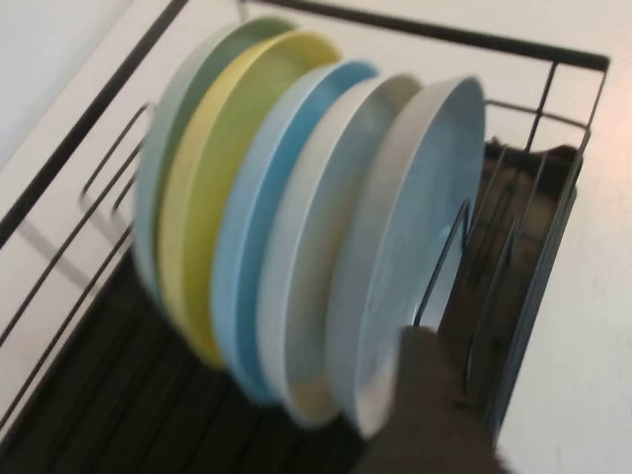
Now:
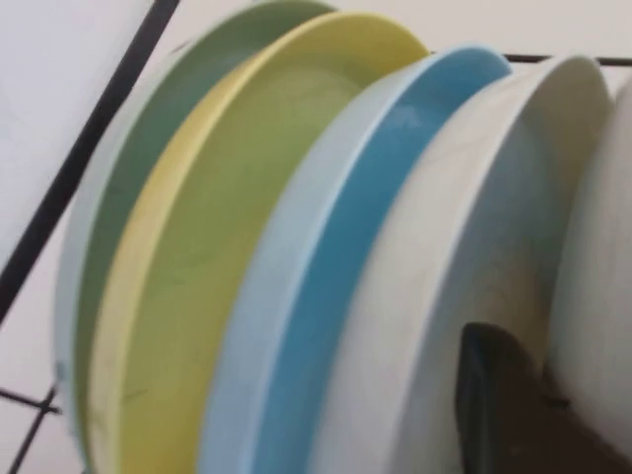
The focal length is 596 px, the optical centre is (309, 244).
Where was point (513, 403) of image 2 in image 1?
on the gripper
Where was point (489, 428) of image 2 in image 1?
on the gripper
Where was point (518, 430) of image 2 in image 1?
on the gripper
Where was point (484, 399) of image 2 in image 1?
on the gripper
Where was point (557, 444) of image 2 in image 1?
on the gripper
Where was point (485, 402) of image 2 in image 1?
on the gripper
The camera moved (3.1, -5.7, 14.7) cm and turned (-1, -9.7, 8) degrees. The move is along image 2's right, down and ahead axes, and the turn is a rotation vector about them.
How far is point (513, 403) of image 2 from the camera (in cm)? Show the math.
Match in image 1: it moves with the camera, so can't triangulate
Depth ≈ 8.2 cm
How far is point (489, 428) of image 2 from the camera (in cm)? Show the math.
Match in image 1: it moves with the camera, so can't triangulate
Depth ≈ 7.6 cm
